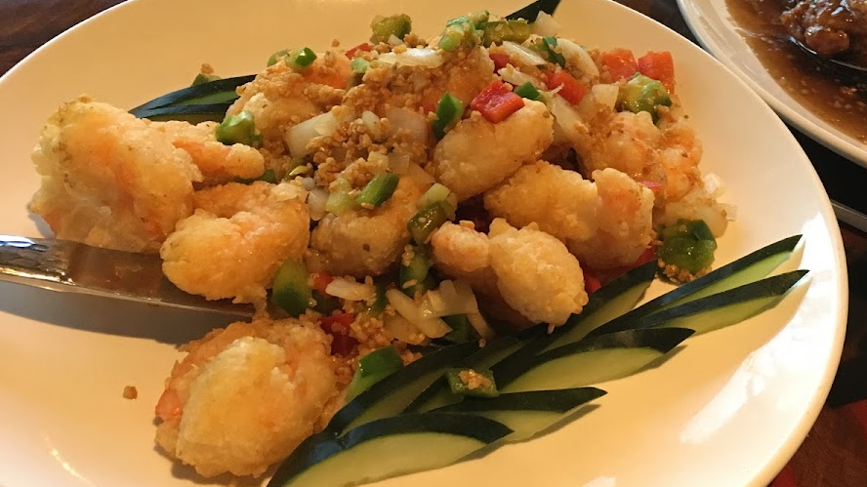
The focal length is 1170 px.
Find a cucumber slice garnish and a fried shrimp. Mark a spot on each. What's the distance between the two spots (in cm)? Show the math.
Cucumber slice garnish: pixel (374, 457), depth ≈ 31.2 cm
Fried shrimp: pixel (246, 395), depth ≈ 31.2 cm
Difference across the image ≈ 3.8 cm
Depth difference = 31.2 - 31.2 = 0.0 cm
Straight-line distance = √(difference across the image² + depth difference²) = √(3.8² + 0.0²) = 3.8 cm
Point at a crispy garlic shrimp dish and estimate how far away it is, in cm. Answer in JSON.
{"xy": [382, 214], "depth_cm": 35.9}
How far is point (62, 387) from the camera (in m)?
0.317
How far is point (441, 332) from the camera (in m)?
0.353
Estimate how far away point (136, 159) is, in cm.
34.3
